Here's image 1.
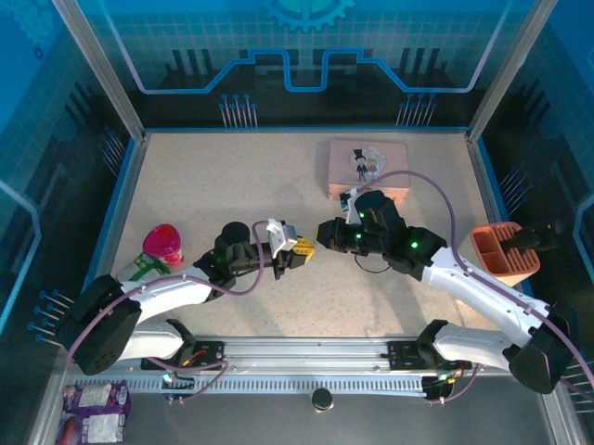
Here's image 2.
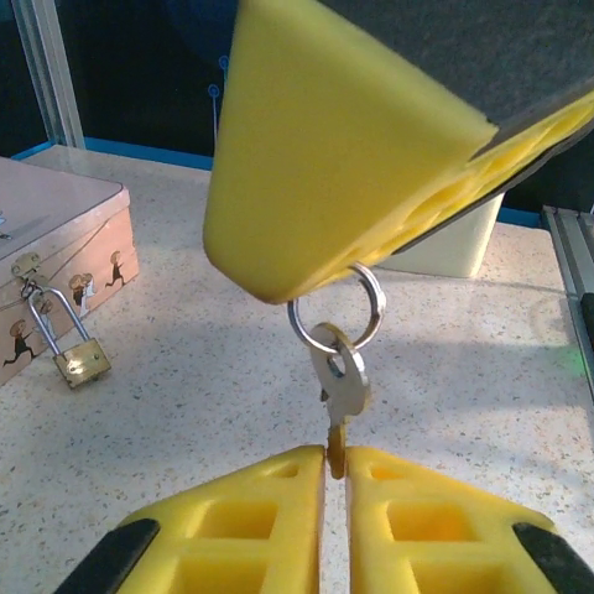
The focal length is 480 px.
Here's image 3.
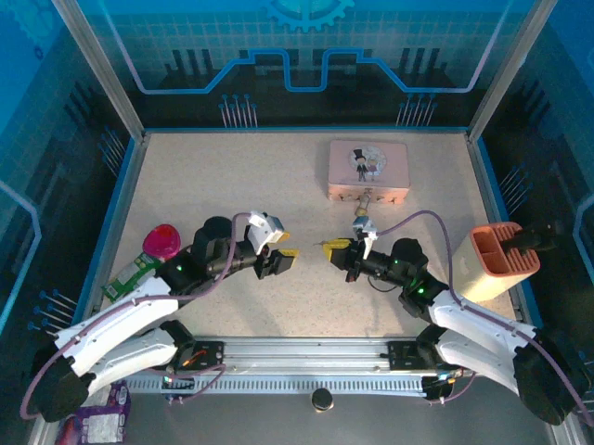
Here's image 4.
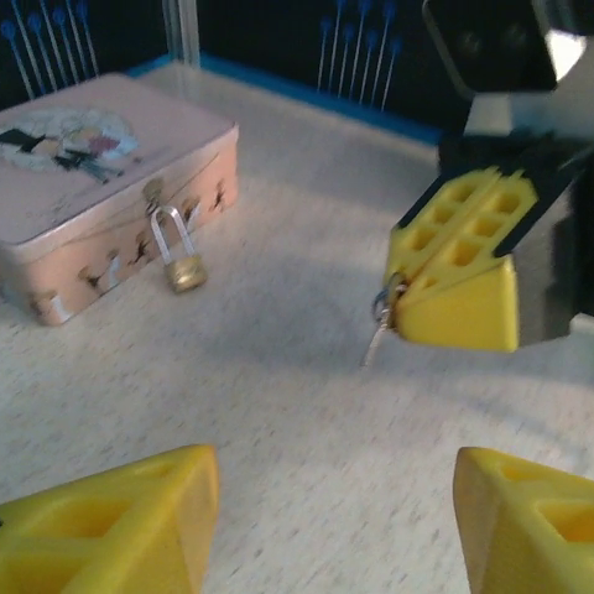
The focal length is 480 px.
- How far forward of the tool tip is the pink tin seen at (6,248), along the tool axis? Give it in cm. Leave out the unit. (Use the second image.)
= 22.9
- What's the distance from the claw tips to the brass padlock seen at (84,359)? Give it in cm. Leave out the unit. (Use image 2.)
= 29.6
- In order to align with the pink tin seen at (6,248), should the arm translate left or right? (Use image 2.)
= left
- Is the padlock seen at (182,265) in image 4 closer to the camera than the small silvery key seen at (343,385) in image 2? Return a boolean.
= False
